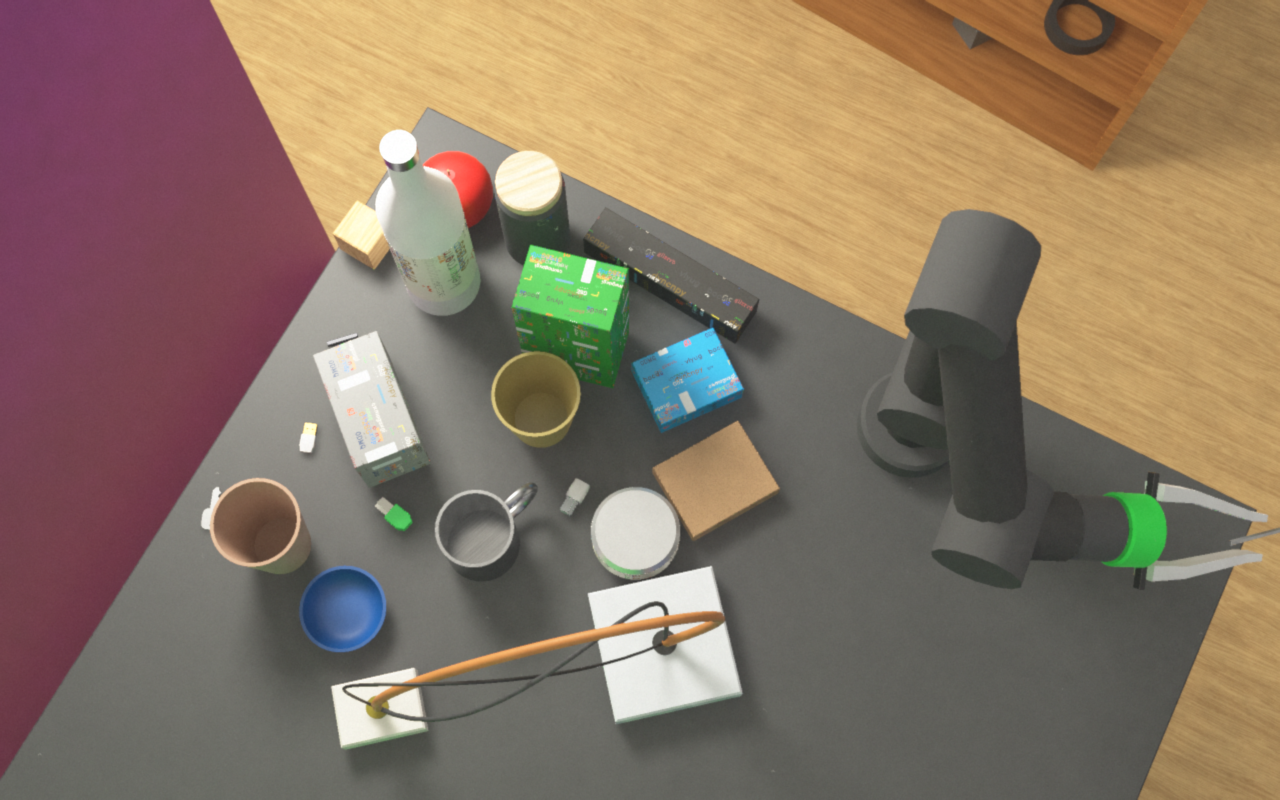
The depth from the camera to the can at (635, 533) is 140 centimeters.
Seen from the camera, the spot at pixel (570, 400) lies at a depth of 143 centimeters.
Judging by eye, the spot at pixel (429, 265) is 137 centimeters from the camera.
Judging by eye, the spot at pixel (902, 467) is 142 centimeters from the camera.
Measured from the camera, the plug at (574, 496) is 143 centimeters away.
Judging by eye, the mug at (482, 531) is 143 centimeters from the camera.
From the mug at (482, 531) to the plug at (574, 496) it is 10 centimeters.
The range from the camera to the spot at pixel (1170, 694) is 139 centimeters.
